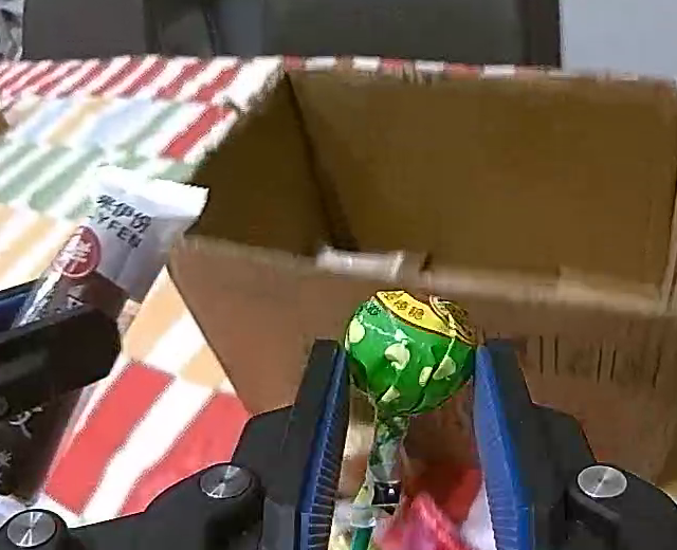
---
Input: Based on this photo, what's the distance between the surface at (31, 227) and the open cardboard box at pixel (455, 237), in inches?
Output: 16.7
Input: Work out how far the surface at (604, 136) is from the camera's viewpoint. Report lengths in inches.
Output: 12.2
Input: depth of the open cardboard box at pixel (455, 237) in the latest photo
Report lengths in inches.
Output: 16.1
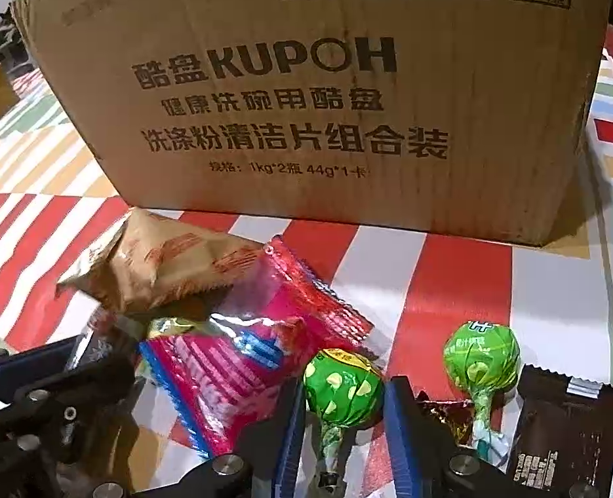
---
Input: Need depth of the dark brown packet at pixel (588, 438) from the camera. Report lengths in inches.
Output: 3.5
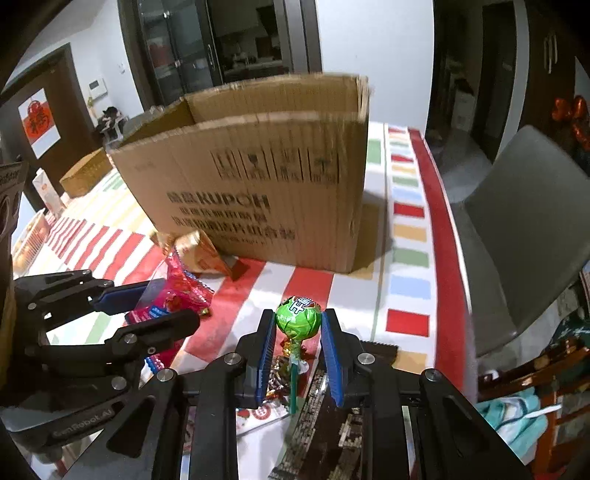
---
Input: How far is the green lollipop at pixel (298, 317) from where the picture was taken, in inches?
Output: 4.3
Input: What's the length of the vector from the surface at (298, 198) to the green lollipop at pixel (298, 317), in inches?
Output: 3.0
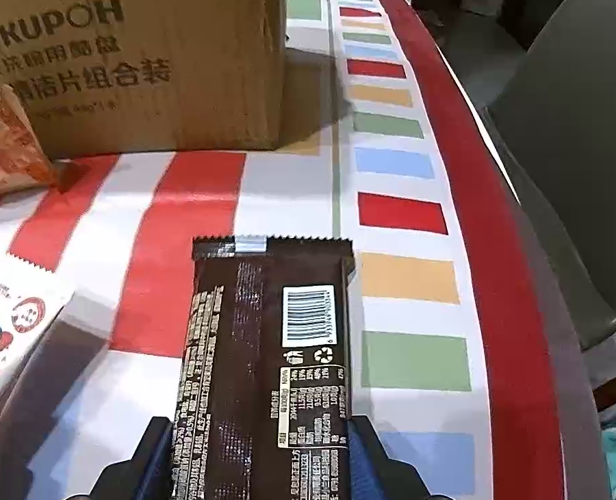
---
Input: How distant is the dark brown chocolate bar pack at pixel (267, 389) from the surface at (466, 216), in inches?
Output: 5.1
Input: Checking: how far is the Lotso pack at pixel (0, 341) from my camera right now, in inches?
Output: 4.2
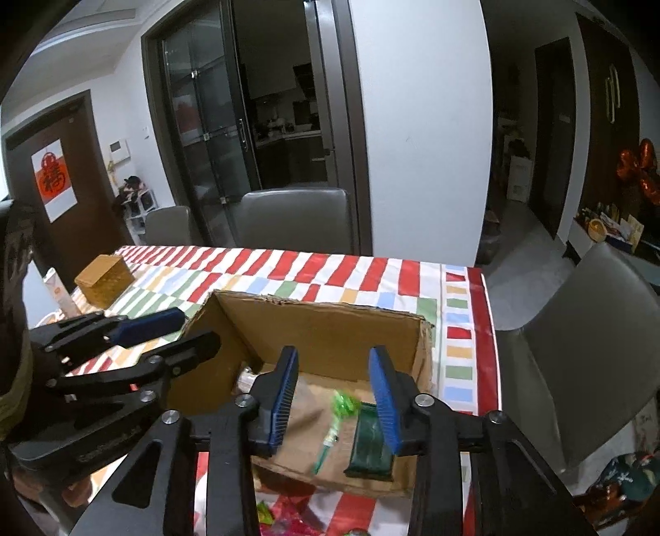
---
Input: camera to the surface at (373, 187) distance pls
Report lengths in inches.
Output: 47.4
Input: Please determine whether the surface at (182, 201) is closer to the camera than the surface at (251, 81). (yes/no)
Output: yes
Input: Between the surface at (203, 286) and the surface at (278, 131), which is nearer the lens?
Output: surface at (203, 286)
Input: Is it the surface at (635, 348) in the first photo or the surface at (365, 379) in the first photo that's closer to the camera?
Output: surface at (365, 379) in the first photo
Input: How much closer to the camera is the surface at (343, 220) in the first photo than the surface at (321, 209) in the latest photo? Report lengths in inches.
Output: 9.0
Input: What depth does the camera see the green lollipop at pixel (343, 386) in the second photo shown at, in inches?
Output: 4.3
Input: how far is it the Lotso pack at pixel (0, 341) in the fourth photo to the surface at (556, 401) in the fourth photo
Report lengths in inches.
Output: 7.9
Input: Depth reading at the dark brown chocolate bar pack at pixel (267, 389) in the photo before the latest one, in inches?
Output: 4.5
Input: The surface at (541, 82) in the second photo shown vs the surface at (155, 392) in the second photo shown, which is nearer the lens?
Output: surface at (541, 82) in the second photo shown
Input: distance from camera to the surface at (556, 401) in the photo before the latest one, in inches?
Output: 5.3
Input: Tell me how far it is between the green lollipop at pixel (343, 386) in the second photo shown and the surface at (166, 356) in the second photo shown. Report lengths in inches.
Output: 2.4
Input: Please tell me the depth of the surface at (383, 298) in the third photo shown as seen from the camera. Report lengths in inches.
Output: 7.6
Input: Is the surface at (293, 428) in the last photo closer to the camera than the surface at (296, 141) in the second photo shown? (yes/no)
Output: no
